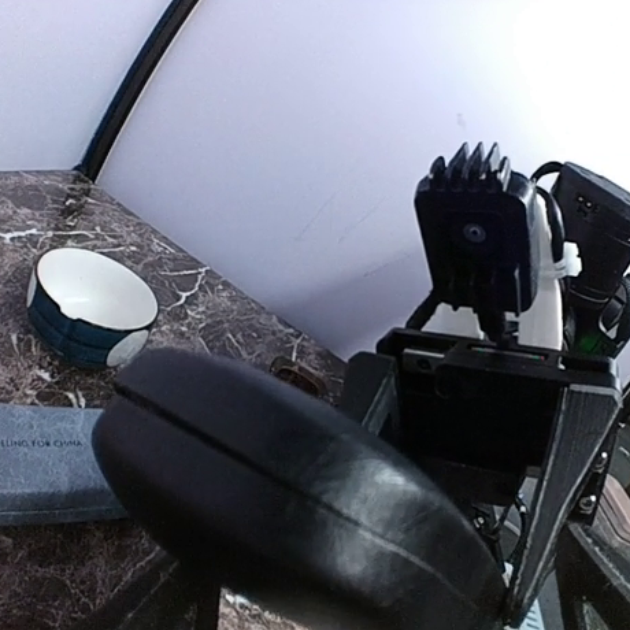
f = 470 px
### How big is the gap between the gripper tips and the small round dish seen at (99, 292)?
36.4 cm

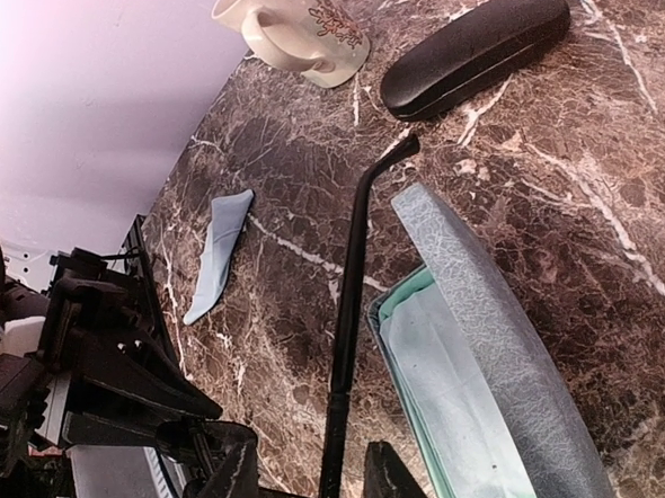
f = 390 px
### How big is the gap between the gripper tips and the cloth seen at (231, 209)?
34.2 cm

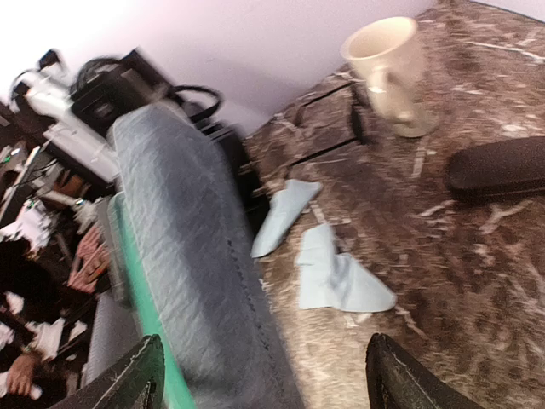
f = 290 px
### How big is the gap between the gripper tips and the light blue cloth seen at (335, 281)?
23.7 cm

